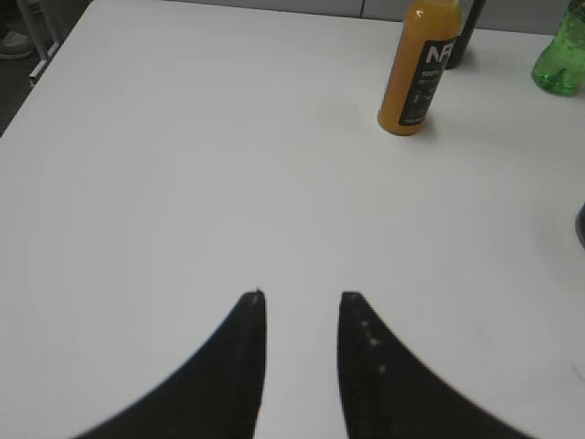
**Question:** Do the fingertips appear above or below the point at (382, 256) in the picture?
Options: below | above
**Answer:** below

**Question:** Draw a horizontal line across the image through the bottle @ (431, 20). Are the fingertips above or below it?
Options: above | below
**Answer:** below

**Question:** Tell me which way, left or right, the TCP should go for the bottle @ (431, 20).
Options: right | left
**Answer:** right

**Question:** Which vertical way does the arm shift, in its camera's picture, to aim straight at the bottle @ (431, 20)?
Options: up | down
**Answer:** up

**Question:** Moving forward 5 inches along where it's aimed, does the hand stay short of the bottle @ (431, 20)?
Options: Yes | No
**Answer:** Yes

